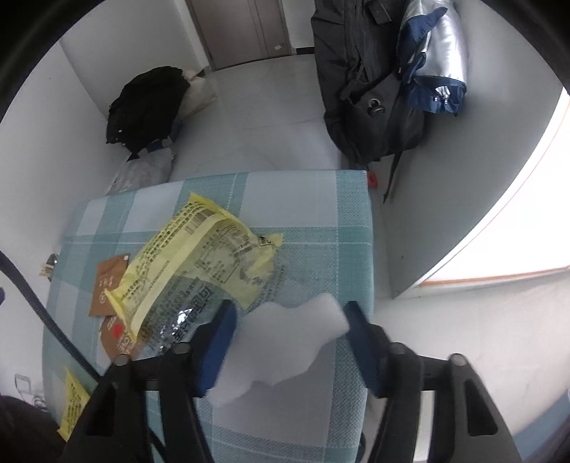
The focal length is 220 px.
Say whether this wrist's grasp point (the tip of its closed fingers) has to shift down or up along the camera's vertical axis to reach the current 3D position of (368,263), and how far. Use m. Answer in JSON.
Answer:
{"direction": "up", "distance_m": 0.026}

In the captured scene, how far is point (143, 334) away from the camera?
0.126 m

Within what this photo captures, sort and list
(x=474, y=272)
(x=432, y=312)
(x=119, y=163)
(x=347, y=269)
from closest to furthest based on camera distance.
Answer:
(x=347, y=269) < (x=474, y=272) < (x=432, y=312) < (x=119, y=163)

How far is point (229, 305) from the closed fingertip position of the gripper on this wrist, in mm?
39

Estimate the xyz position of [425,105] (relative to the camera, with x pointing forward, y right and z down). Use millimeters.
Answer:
(175, 154, -161)

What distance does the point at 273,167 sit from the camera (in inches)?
31.34

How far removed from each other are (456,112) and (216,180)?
274mm

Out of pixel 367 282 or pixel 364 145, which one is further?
pixel 364 145

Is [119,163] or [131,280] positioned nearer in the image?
[131,280]

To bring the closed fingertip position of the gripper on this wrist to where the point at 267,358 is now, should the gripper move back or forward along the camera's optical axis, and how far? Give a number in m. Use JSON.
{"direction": "back", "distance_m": 0.022}

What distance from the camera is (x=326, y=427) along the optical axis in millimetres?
96

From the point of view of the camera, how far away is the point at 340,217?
6.06 inches

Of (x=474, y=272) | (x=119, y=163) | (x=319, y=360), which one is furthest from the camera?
(x=119, y=163)

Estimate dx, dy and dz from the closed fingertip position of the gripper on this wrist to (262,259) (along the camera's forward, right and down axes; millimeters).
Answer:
(9, -19, -29)

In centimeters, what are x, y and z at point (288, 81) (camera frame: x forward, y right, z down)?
(118.8, -1.7, -113.2)

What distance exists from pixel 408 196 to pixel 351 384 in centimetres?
41.5

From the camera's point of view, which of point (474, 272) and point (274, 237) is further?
point (474, 272)

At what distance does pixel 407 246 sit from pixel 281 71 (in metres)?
1.667

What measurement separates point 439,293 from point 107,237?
26.77 inches

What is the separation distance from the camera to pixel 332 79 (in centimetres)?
23.6

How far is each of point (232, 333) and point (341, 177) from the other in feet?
0.459

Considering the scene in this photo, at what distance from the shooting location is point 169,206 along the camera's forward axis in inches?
7.53

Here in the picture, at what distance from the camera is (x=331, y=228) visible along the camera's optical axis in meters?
0.151

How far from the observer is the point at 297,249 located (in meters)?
0.149

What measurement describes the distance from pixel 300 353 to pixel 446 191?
297 millimetres

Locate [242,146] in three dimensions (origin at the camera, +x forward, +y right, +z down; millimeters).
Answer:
(896, -215, -451)

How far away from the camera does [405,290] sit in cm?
43.6
